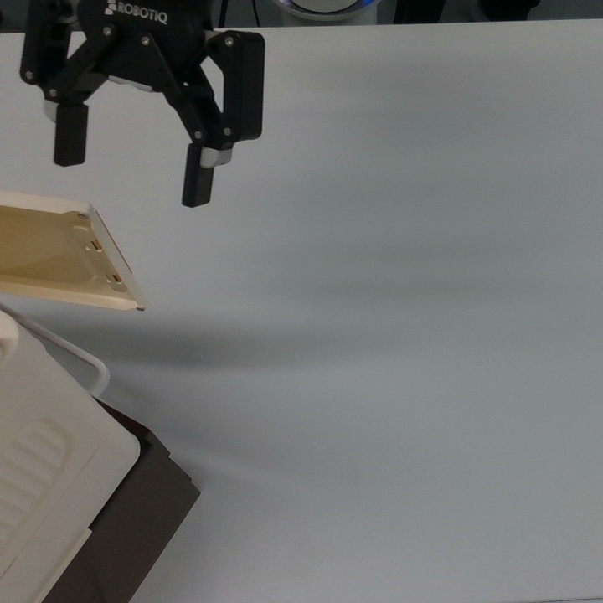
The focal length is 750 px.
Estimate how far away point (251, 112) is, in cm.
43.1
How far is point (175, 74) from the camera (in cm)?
41.4
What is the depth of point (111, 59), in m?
0.428
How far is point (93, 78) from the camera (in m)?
0.447
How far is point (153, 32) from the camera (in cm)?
41.1
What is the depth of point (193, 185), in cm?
43.9
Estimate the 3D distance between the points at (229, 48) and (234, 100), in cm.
2.7
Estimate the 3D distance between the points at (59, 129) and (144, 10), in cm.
9.5
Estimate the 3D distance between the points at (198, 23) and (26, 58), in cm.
11.7
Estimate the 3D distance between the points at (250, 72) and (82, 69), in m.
0.099
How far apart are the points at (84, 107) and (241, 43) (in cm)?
12.8
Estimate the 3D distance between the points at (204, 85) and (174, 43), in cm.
3.2
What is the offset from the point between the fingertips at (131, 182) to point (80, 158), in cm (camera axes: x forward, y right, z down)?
1.4, -3.7, -1.8
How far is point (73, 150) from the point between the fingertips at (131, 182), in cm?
4.4
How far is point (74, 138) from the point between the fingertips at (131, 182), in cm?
4.6
